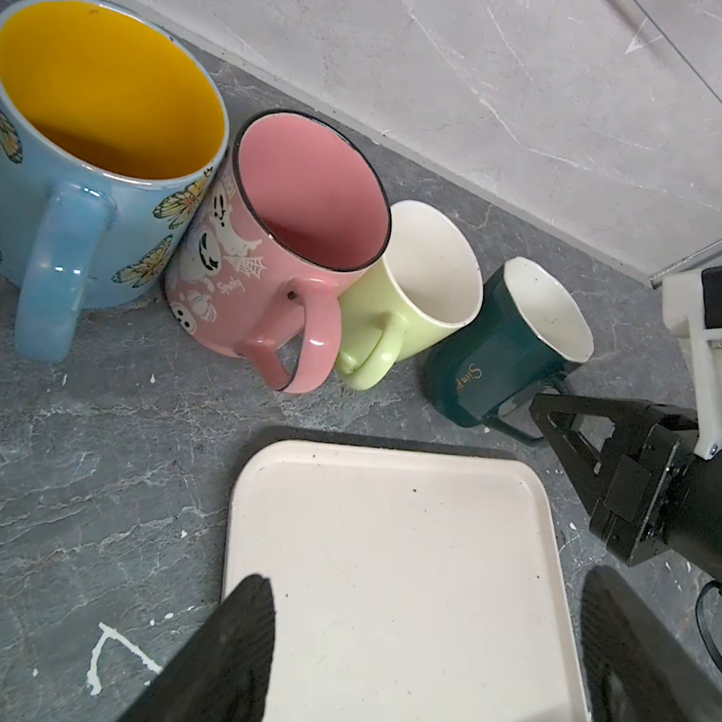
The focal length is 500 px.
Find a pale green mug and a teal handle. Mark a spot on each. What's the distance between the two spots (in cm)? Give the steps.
Pale green mug: at (384, 309), depth ≈ 28.6 cm
Teal handle: at (78, 217), depth ≈ 18.0 cm
Offset in the image plane ≈ 10.5 cm
Depth offset = 28.6 − 18.0 = 10.6 cm
Distance = √(offset in the image plane² + depth offset²) = √(10.5² + 10.6²) = 14.9 cm
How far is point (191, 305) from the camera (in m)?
0.274
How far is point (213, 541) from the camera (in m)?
0.263
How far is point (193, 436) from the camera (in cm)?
27.7
